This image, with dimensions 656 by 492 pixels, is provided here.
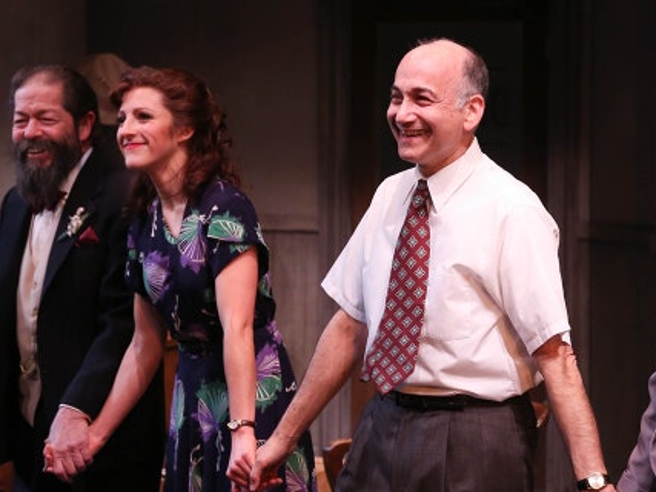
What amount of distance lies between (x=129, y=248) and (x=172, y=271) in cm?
19

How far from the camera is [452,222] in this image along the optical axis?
9.31 feet

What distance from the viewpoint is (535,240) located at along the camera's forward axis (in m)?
2.77

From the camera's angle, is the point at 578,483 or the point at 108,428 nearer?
the point at 578,483

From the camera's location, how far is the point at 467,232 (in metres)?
2.81

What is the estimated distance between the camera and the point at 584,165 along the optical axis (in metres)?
6.46

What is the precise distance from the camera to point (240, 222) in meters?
3.20

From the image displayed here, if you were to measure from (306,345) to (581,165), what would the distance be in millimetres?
1447

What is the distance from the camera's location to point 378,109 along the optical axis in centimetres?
677

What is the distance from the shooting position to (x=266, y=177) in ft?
22.4

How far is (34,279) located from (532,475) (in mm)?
1347

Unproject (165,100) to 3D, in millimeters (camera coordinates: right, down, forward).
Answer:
(-350, -312, 3310)

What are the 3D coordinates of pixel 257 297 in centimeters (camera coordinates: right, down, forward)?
(-15, 11, 329)

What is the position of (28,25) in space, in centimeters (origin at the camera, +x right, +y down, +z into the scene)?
(-124, -91, 637)

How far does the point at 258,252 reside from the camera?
3257 mm

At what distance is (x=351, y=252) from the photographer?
3.05 m

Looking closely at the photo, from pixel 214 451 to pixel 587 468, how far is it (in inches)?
34.5

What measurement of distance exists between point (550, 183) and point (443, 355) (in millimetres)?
3832

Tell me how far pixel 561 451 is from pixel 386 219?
372 centimetres

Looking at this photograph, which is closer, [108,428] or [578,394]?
[578,394]

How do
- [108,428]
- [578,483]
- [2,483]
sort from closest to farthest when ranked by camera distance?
[578,483], [108,428], [2,483]

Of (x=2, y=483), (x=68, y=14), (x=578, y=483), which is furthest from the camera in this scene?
(x=68, y=14)

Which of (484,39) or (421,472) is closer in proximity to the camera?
(421,472)
